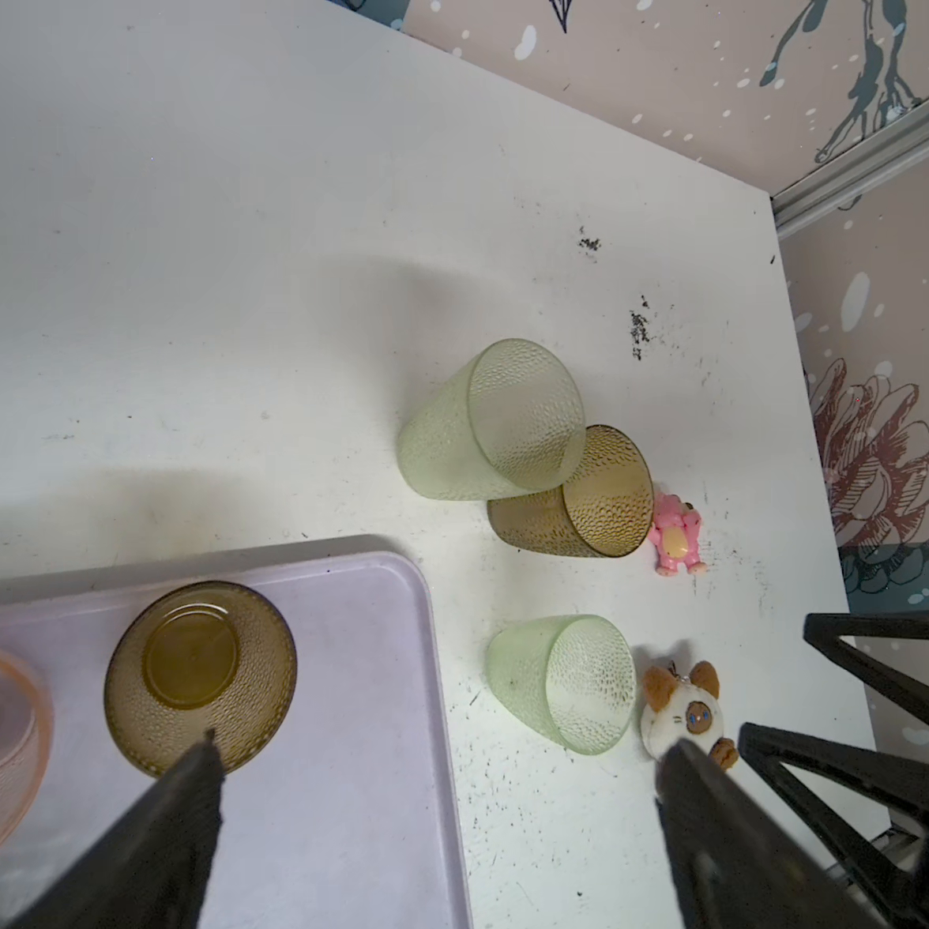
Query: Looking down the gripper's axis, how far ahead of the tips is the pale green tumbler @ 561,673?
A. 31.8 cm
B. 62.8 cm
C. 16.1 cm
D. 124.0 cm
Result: C
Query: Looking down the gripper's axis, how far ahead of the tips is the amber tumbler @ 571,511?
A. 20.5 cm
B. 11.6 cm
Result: A
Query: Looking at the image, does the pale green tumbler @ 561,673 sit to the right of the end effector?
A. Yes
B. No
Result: A
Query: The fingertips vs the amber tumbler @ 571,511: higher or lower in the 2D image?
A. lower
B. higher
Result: A
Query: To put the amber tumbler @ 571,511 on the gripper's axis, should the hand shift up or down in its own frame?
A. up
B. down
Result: B
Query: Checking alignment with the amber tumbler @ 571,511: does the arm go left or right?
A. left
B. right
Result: B
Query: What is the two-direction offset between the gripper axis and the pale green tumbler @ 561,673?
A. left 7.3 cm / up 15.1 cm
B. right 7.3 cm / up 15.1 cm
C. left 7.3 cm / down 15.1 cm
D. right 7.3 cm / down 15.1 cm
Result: D
